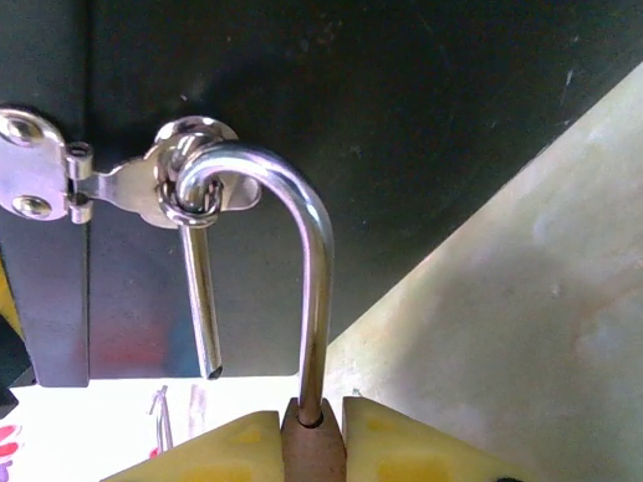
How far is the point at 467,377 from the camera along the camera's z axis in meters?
0.096

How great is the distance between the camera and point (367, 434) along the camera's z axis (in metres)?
0.078

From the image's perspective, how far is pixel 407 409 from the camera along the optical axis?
11.4cm

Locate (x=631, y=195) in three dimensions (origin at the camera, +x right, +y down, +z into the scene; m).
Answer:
(0.043, -0.006, 0.069)

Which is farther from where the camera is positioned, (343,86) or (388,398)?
(388,398)

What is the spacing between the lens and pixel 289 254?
0.308ft

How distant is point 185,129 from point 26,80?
19mm

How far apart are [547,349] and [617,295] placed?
15mm

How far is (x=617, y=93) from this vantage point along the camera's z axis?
0.235 ft

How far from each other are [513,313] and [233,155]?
57 millimetres

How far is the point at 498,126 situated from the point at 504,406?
49 millimetres

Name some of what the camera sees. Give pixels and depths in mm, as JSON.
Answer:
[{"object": "dark box", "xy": [399, 67], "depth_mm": 60}, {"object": "silver shackle", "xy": [319, 255], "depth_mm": 69}, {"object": "silver latch", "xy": [88, 179], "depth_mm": 68}, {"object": "pale green table", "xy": [573, 316], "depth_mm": 76}]

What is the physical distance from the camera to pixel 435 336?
106 mm

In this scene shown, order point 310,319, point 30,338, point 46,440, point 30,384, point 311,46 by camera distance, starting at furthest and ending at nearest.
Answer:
point 46,440, point 30,384, point 30,338, point 310,319, point 311,46

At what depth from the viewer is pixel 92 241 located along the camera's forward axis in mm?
85

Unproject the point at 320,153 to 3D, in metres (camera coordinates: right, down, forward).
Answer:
(0.000, -0.013, 0.072)

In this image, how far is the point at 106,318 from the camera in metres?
0.114

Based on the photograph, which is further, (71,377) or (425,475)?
(71,377)
